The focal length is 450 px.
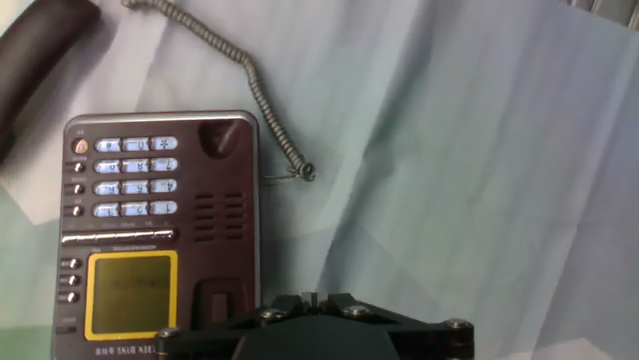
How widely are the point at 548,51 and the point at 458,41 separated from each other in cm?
8.5

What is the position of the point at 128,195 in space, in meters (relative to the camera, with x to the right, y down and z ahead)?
(-0.161, 0.016, 0.376)

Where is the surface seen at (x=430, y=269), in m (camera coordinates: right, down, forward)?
(0.101, 0.087, 0.422)

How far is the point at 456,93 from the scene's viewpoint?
1.382 ft

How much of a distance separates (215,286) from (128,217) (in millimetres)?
92

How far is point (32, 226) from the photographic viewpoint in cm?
41.1

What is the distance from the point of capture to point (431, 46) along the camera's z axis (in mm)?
420

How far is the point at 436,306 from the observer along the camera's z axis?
423mm

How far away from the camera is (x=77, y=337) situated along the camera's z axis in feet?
1.156

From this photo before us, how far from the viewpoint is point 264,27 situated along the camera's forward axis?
0.415 meters

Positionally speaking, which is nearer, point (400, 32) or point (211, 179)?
point (211, 179)

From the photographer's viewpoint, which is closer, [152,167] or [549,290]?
[152,167]

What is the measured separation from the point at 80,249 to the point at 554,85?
441 millimetres

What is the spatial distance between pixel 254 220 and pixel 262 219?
2.1 centimetres

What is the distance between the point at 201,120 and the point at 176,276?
5.16 inches

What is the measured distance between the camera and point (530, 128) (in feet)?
1.391

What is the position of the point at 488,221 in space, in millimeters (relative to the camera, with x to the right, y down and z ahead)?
(156, 43, 424)

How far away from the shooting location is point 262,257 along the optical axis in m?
0.380

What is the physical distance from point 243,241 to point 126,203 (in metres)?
0.101

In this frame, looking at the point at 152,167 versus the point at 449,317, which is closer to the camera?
the point at 152,167

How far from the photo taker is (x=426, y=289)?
42.2cm
